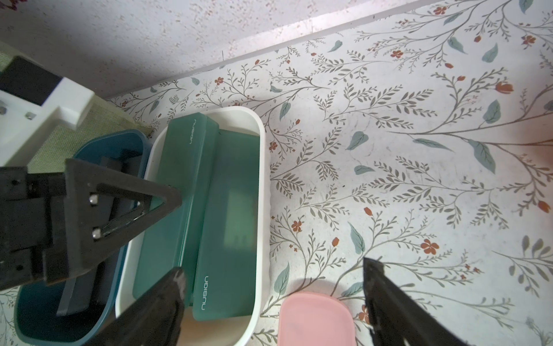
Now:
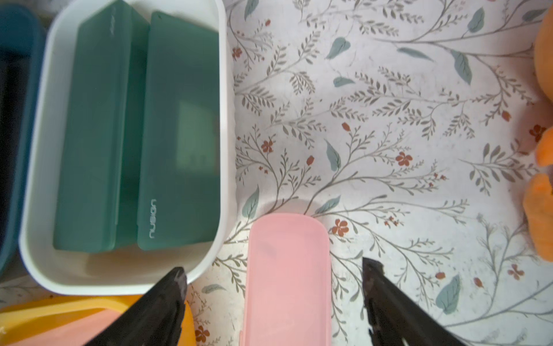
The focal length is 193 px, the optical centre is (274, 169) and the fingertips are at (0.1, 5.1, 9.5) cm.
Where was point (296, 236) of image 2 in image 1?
[323, 318]
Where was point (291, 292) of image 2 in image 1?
out of view
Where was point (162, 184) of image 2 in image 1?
[213, 262]
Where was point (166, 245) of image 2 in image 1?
[213, 317]
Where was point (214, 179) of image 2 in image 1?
[252, 256]
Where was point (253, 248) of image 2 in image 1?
[283, 325]
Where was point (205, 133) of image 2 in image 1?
[246, 217]
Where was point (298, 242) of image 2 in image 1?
[324, 325]
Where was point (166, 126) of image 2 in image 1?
[218, 212]
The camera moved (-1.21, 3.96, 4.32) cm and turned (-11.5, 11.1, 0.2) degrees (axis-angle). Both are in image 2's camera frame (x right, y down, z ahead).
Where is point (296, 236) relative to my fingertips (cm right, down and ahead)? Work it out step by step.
Same point in image 1: (323, 318)
Lens distortion: small, but non-square pixels can throw off triangulation
Estimated depth ≈ 18.0 cm
Right of the camera ≈ 2.1 cm
Down from the camera ≈ 5.8 cm
Offset = (right, down, depth) − fingertips = (2.1, 5.8, 18.0) − (0.1, 5.1, 9.5) = (2.0, 0.7, 8.5) cm
Is that point where the fingertips would close? no
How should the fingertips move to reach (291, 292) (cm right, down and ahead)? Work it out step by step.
Same point in image 1: out of view, so can't triangulate
Estimated depth ≈ 18.3 cm
Right of the camera ≈ 1.6 cm
Down from the camera ≈ 10.8 cm
Offset = (right, down, depth) − fingertips = (1.6, 10.8, 18.3) − (0.1, 5.1, 9.5) = (1.5, 5.7, 8.8) cm
Is that point where the fingertips would close? no
